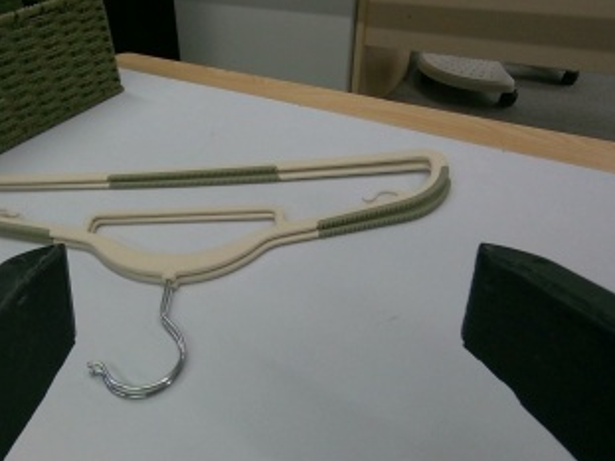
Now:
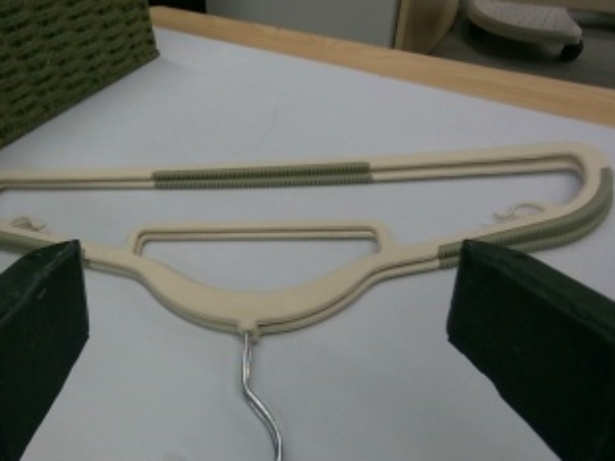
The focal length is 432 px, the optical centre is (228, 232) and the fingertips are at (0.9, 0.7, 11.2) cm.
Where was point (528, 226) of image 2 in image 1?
[383, 206]
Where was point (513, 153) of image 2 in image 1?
[383, 157]
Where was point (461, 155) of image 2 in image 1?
[346, 159]
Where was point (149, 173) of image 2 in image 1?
[105, 176]
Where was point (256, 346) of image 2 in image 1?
[176, 292]
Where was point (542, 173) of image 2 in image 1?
[406, 172]
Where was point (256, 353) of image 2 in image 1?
[175, 296]
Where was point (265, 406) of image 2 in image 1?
[178, 329]
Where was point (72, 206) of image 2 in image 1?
[42, 201]
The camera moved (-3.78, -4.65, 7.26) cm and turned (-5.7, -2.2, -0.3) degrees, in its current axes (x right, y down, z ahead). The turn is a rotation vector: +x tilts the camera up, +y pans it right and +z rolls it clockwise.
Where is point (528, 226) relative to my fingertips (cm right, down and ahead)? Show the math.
Same point in image 1: (383, 206)
Lens distortion: small
With the camera's turn undone = (383, 206) rotated by (5.7, 2.2, 0.3) degrees = (404, 163)
Disparity in x = 404 - 528 = -124 px
Pixels from centre = 404 - 228 = 176 px
Depth = (focal length · move right - pixels from centre · move ahead) / disparity = (432 · (-3.78) - 176 · 7.26) / (-124) = (-1632.96 - 1277.76) / (-124) = -2910.72 / (-124) = 23.5 cm
Right of the camera ≈ 16.5 cm
Down from the camera ≈ -0.4 cm
Offset = (right, down, depth) - fingertips = (16.5, -0.4, 23.5) - (0.9, 0.7, 11.2) = (15.6, -1.1, 12.3) cm
Between the fingers? no
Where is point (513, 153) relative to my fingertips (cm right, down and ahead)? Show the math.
Same point in image 1: (383, 157)
Lens distortion: small
With the camera's turn undone = (383, 157) rotated by (5.7, 2.2, 0.3) degrees = (406, 111)
Disparity in x = 406 - 513 = -107 px
Pixels from centre = 406 - 228 = 178 px
Depth = (focal length · move right - pixels from centre · move ahead) / disparity = (432 · (-3.78) - 178 · 7.26) / (-107) = (-1632.96 - 1292.28) / (-107) = -2925.24 / (-107) = 27.3 cm
Right of the camera ≈ 18.2 cm
Down from the camera ≈ -5.1 cm
Offset = (right, down, depth) - fingertips = (18.2, -5.1, 27.3) - (0.9, 0.7, 11.2) = (17.3, -5.8, 16.1) cm
Between the fingers? no
